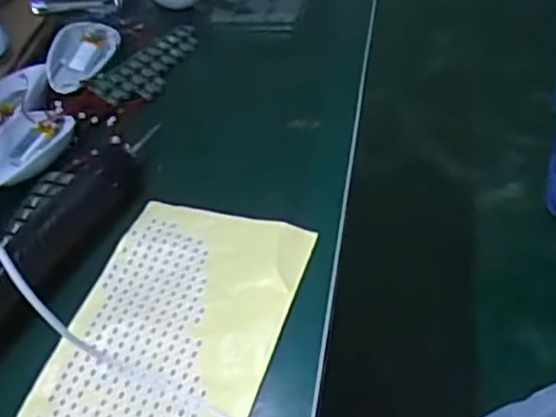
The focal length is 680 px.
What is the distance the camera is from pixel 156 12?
61.0 centimetres

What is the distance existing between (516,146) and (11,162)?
4.570ft

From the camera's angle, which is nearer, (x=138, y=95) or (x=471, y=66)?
(x=138, y=95)

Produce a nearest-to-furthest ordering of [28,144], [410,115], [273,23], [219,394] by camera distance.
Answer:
[219,394], [28,144], [273,23], [410,115]

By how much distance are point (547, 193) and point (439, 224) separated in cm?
24.5

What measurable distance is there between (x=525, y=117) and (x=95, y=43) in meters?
1.358

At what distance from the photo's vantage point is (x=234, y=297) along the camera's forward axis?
410 millimetres

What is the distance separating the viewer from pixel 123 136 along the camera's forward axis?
51.4 cm

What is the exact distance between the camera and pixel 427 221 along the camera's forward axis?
1288 millimetres

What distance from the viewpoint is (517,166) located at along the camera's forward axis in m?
1.627

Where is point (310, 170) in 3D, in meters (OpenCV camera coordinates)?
(0.035, -0.041, 0.734)

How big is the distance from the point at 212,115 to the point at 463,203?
86.2 centimetres

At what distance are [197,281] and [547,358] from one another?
97.2 cm

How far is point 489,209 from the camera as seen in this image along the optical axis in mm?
1374

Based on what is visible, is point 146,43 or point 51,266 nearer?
point 51,266

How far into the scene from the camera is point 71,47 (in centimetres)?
56.3

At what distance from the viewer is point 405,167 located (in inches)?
50.13

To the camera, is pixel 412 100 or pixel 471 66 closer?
pixel 412 100

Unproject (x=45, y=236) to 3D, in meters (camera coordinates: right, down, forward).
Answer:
(-0.146, 0.017, 0.421)

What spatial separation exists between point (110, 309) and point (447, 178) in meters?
1.043

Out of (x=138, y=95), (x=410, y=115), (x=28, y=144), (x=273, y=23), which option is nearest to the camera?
(x=28, y=144)

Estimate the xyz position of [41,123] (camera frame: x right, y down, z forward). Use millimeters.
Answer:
(-178, -64, 503)

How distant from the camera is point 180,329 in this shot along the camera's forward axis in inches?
15.71
